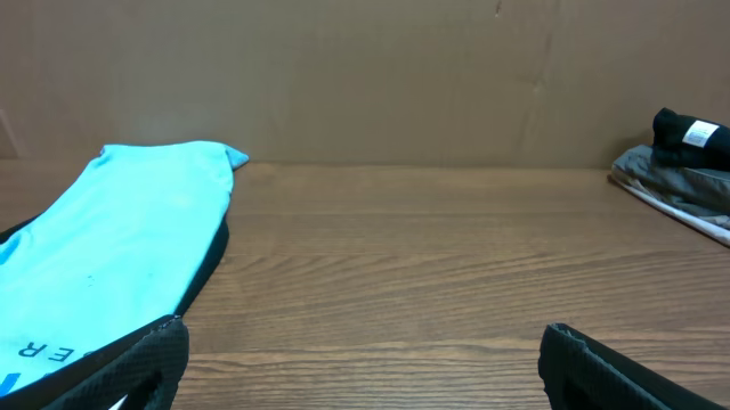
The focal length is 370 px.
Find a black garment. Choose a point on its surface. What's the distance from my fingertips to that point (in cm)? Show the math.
Where the fingertips would meet: at (362, 337), depth ≈ 9.5 cm
Black garment: at (675, 153), depth ≈ 53.8 cm
Forward = object depth - fingertip depth = 53.8 - 9.5 = 44.3 cm
Right of the fingertips ≈ 45.5 cm
Down from the fingertips ≈ -11.2 cm
Total distance = sqrt(forward^2 + right^2 + down^2) = sqrt(44.3^2 + 45.5^2 + (-11.2)^2) = 64.5 cm
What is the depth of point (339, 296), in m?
0.351
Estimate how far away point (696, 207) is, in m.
0.519
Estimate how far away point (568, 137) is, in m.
0.667
